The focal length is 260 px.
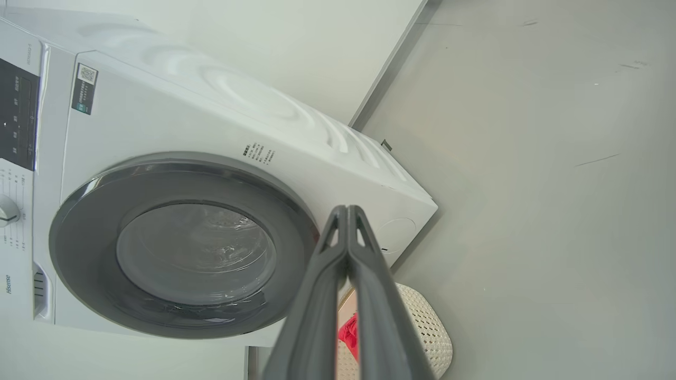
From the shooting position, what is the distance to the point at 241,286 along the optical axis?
52.4cm

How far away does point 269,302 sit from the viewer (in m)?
0.526

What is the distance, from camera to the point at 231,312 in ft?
1.718
